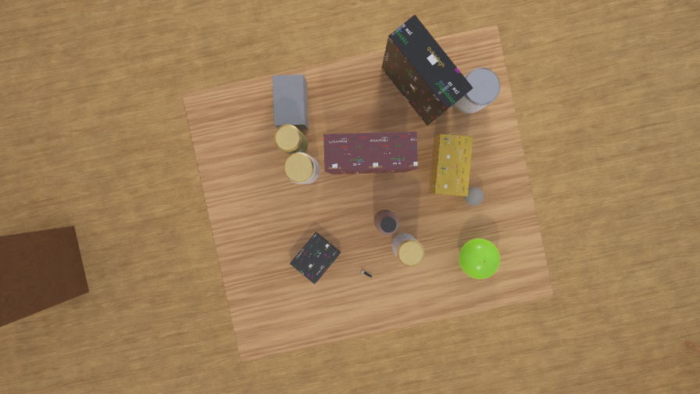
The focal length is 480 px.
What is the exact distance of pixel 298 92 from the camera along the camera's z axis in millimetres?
968

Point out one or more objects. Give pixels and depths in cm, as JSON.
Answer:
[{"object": "box", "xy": [291, 101], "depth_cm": 96.9}, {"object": "ball", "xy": [474, 196], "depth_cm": 101.0}, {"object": "can", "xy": [480, 91], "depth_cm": 93.5}, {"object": "jar", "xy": [301, 168], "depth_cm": 90.6}]

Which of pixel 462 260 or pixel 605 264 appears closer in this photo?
pixel 462 260

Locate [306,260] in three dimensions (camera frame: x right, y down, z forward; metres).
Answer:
(-0.092, 0.136, 1.029)

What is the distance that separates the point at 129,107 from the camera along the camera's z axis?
6.554ft

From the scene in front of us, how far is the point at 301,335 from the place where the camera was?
1.06 meters

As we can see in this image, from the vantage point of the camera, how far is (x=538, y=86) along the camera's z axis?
1.97 metres

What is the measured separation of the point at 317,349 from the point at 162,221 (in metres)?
0.83

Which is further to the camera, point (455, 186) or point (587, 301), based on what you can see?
point (587, 301)

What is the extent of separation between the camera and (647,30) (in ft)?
6.44

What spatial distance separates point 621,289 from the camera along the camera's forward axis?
198.8cm

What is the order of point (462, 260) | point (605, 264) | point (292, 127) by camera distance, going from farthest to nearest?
point (605, 264)
point (462, 260)
point (292, 127)

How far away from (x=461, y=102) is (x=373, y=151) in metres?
0.27

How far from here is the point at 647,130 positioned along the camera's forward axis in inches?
77.66

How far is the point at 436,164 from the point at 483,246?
0.633 ft

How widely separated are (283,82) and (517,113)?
1.30 metres

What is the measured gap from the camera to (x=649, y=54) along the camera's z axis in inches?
77.39

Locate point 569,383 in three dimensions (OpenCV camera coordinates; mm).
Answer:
(910, 771, 2000)
